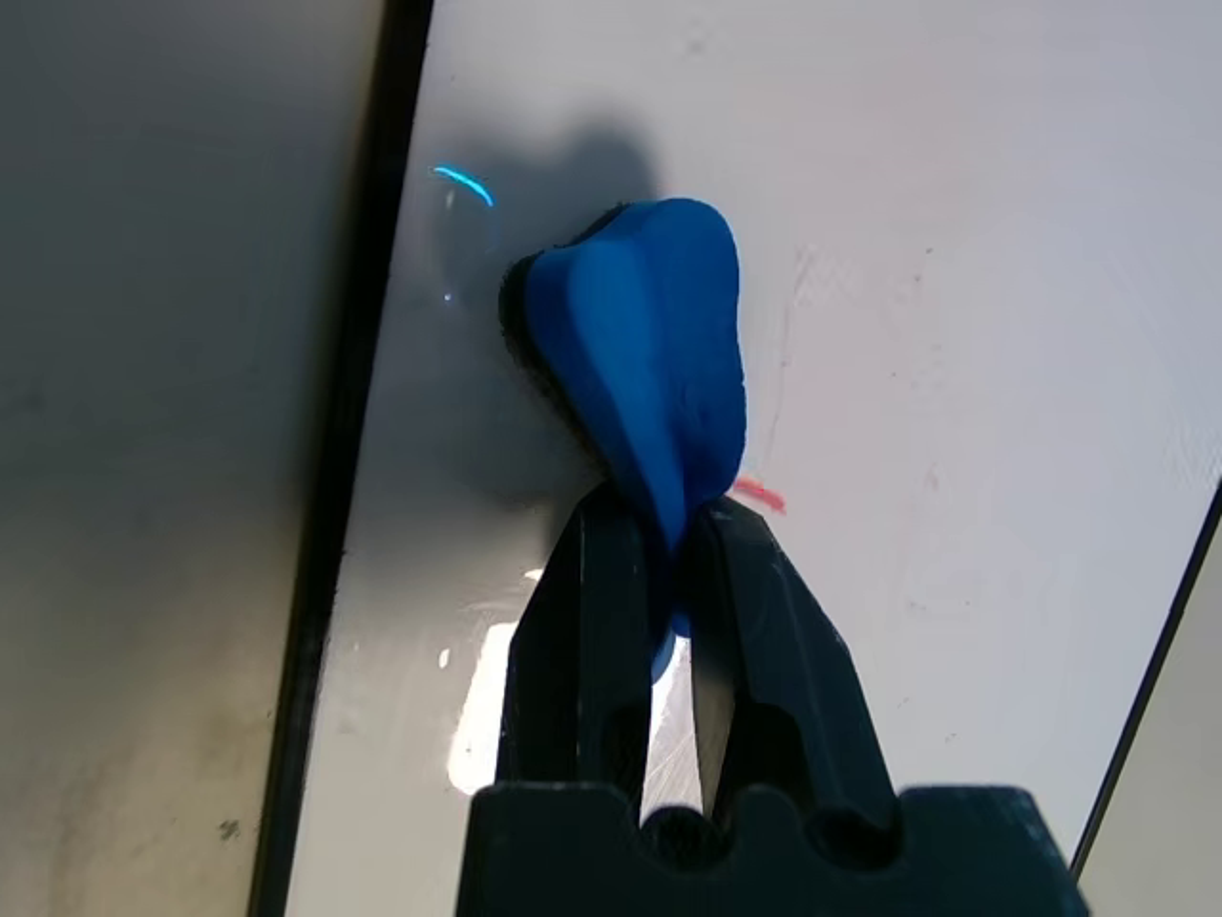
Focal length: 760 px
Question: Width across the eraser, please. I need it in centimeters. Roughly is fine. Don't use digits.
Answer: Four centimetres

